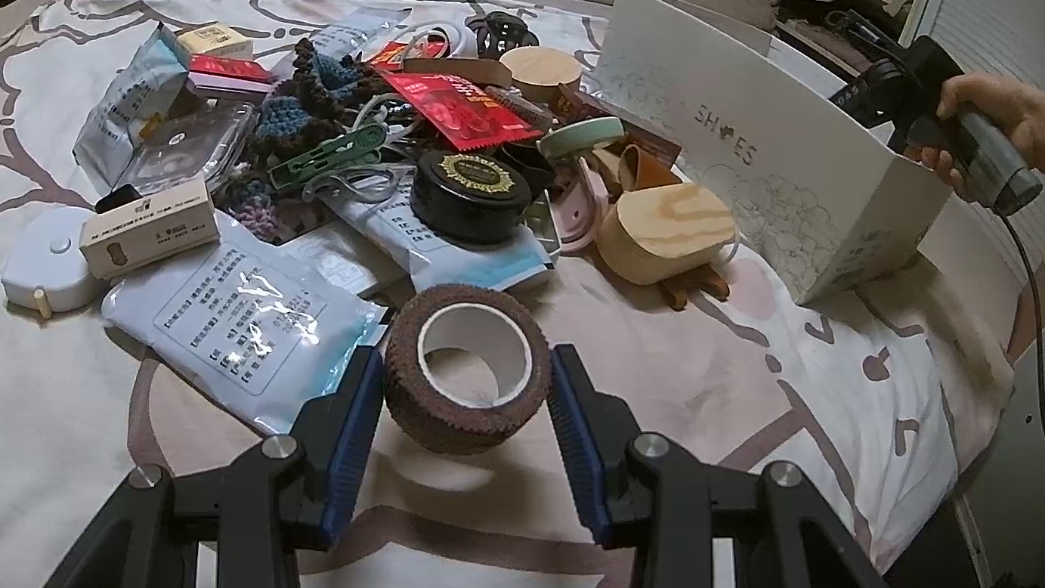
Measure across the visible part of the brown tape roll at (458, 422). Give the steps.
Physical size ~ 3.9 cm
Edges: (387, 369), (550, 369)
Size in the image = 550 - 387 = 163 px
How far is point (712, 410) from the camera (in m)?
0.163
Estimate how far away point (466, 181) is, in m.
0.179
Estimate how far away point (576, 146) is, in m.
0.238
